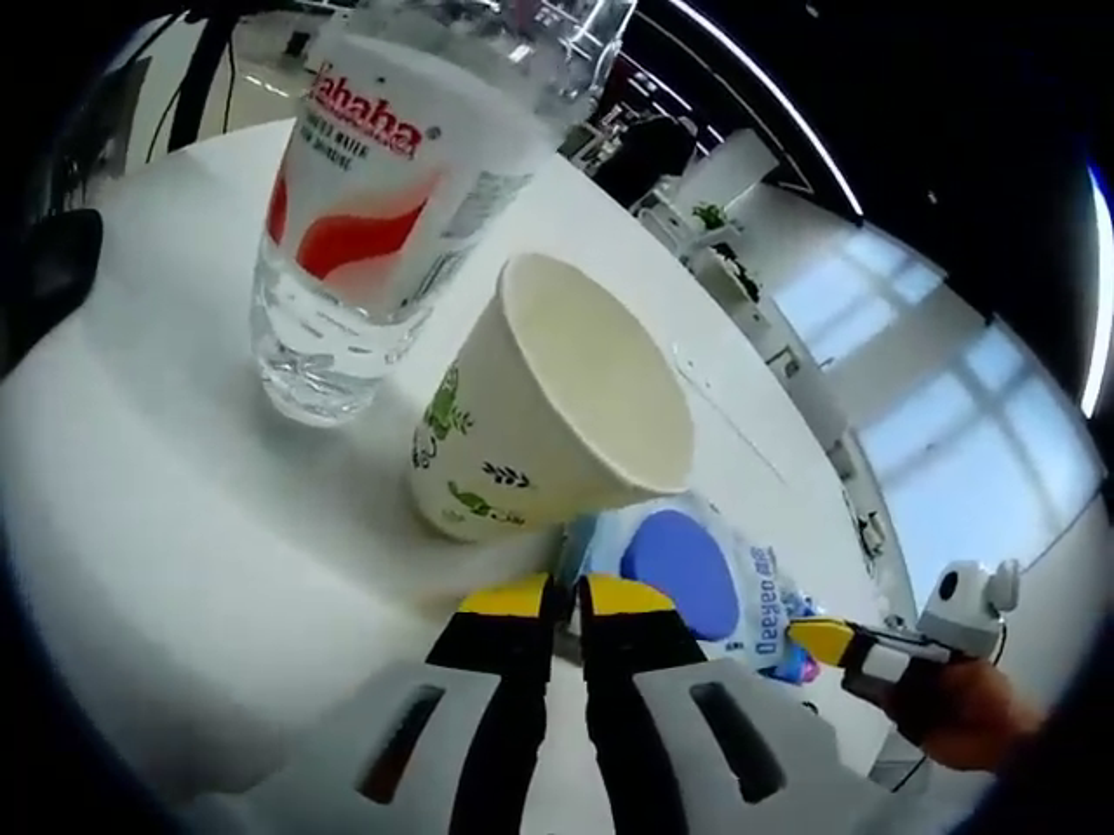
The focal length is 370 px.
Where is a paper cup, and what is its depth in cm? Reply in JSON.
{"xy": [559, 418], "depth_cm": 6.7}
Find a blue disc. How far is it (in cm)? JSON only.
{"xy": [671, 555], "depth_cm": 17.6}
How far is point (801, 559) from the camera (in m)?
0.374
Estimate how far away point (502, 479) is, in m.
0.083
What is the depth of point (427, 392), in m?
0.148
